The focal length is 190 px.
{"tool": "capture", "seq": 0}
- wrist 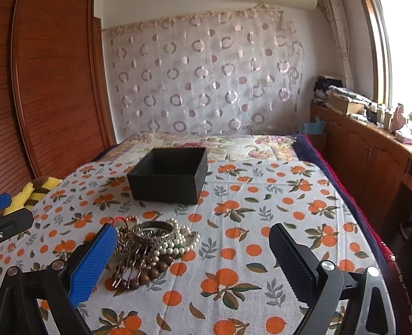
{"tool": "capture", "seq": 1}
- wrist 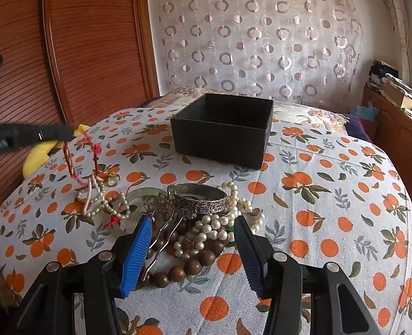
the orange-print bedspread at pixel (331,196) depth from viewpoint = 191 millimetres
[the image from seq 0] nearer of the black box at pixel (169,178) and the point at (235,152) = The black box at pixel (169,178)
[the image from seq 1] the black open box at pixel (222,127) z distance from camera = 219 millimetres
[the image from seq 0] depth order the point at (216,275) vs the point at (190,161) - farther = The point at (190,161)
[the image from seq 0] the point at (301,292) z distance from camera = 61 millimetres
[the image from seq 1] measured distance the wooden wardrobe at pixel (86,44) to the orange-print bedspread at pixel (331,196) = 1148 millimetres
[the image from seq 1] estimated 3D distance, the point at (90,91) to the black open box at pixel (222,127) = 948 millimetres
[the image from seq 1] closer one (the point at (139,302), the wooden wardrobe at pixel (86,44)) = The point at (139,302)
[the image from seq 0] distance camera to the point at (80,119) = 1030 millimetres
